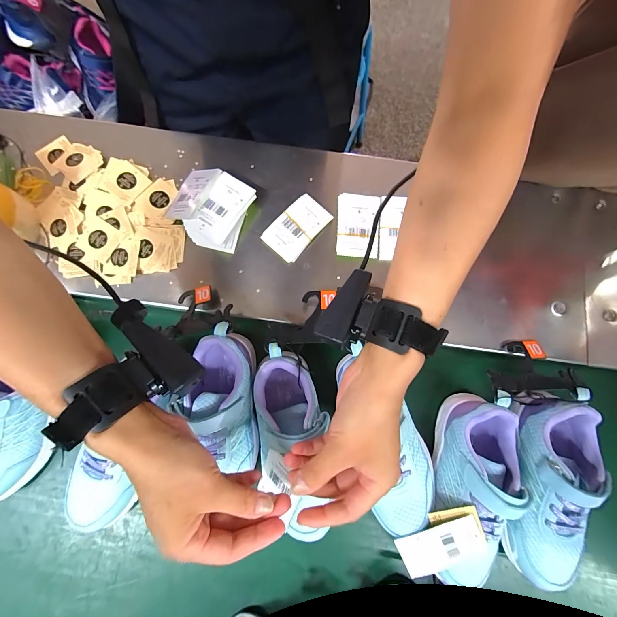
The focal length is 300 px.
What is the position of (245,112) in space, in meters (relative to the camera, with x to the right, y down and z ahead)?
(-0.093, -0.292, 0.443)

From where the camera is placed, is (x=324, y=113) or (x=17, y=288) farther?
(x=324, y=113)

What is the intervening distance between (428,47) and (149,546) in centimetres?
186.8

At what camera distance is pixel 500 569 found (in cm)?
33.4

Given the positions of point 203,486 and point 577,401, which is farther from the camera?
point 577,401

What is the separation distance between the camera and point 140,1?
0.333 meters

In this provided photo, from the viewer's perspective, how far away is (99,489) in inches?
11.91

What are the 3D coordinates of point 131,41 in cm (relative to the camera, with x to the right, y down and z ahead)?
(-22.4, -33.8, 37.7)

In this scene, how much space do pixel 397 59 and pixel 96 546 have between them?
1.812 m

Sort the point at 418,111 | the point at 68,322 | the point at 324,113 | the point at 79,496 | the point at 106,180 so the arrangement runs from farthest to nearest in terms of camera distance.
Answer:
the point at 418,111, the point at 324,113, the point at 106,180, the point at 79,496, the point at 68,322

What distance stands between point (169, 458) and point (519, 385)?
1.121 feet

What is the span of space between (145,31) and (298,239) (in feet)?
1.025

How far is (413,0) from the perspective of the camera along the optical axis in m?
1.379

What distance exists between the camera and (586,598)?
1.073ft

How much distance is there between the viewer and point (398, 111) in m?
1.224

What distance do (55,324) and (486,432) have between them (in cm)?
41.6

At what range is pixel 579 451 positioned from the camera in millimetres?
322

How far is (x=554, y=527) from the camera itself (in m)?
0.291

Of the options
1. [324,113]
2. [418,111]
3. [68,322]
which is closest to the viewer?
[68,322]

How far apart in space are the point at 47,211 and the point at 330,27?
0.406m

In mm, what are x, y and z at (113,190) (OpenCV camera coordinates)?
(-240, -145, 366)

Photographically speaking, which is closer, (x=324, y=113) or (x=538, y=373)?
(x=538, y=373)

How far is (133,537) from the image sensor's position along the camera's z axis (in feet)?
1.087
